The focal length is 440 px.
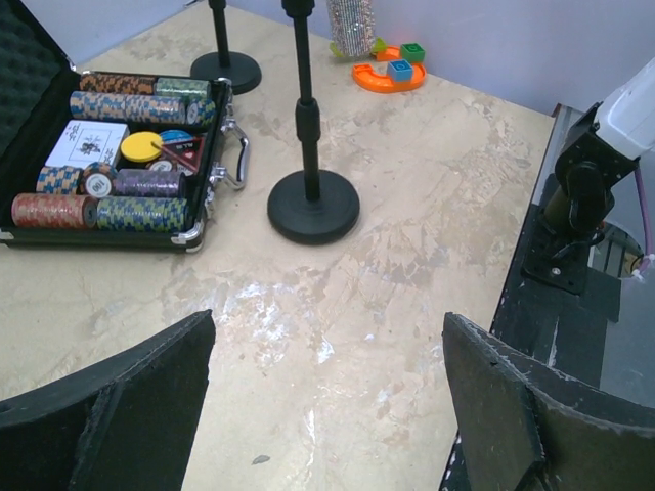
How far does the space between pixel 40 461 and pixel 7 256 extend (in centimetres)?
49.9

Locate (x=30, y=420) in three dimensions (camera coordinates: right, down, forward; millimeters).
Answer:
(-44, 26, 66)

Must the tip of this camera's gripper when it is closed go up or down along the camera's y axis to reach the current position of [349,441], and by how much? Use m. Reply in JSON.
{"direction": "down", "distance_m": 0.143}

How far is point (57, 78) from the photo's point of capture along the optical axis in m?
0.602

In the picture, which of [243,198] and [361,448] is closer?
[361,448]

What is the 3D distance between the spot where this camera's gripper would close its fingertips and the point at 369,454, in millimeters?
270

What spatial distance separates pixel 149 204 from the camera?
0.469 meters

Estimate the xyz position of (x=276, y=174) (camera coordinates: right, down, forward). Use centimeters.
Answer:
(-6.5, -9.3, 57.9)

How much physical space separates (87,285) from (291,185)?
24.3cm

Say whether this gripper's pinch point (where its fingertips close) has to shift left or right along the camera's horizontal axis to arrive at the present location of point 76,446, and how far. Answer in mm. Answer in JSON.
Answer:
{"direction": "left", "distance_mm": 42}

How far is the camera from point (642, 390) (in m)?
0.409

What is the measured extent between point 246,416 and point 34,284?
258 mm

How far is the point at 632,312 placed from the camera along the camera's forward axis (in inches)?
18.35

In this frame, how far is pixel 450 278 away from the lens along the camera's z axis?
0.490 m

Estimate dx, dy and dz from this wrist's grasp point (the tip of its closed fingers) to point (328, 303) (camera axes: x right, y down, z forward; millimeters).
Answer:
(1, 35, 313)

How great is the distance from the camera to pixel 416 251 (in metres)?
0.512

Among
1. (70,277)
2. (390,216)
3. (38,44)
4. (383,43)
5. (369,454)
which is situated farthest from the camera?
(383,43)

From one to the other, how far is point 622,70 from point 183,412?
0.783 m

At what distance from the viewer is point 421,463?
0.366 m

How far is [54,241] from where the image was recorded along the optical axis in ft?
1.525

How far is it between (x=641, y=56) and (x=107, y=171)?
746mm

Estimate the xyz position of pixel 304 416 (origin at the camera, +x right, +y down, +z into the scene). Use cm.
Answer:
(-2.0, 15.1, 38.6)

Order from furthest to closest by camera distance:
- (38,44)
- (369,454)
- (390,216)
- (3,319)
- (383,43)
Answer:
(383,43), (38,44), (390,216), (3,319), (369,454)

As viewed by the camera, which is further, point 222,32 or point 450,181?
point 222,32

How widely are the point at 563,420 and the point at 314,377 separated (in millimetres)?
361

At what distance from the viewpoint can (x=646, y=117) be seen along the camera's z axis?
0.387 meters
